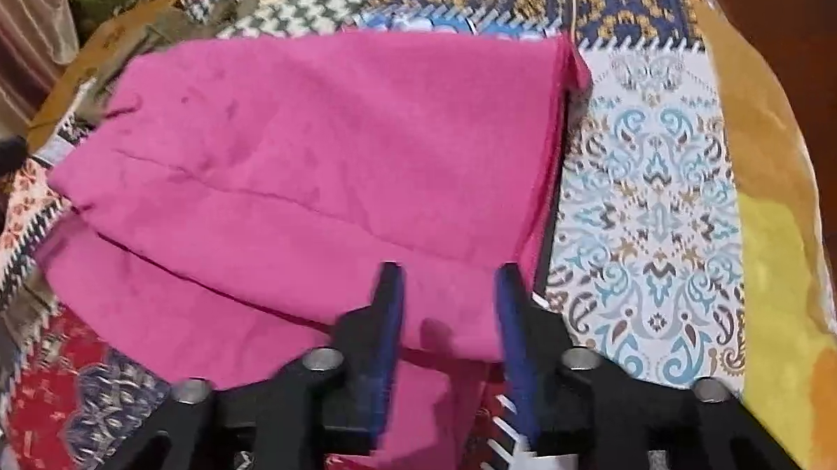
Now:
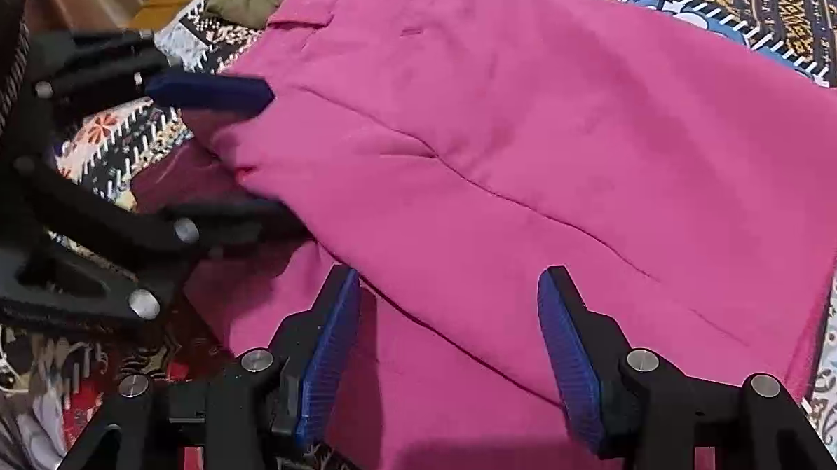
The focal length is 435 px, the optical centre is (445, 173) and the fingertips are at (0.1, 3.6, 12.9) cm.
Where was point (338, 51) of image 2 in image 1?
[140, 124]
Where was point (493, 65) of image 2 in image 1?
[233, 108]
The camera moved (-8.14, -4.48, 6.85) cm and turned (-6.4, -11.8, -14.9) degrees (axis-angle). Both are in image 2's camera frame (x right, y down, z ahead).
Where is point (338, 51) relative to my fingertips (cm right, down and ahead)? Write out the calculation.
Match in image 1: (140, 124)
Lens distortion: too large to triangulate
Depth ≈ 20.1 cm
Right of the camera ≈ -5.2 cm
Down from the camera ≈ -5.9 cm
Offset = (right, down, depth) - fingertips = (-5.2, -5.9, 20.1) - (0.1, 3.6, 12.9) = (-5.3, -9.5, 7.2) cm
Between the fingers? no
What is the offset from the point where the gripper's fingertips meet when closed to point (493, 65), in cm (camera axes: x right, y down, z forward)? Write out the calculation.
Match in image 1: (233, 108)
Lens distortion: too large to triangulate
Depth ≈ 18.0 cm
Right of the camera ≈ 2.1 cm
Down from the camera ≈ -4.6 cm
Offset = (right, down, depth) - fingertips = (2.1, -4.6, 18.0) - (0.1, 3.6, 12.9) = (2.0, -8.2, 5.1) cm
Between the fingers? no
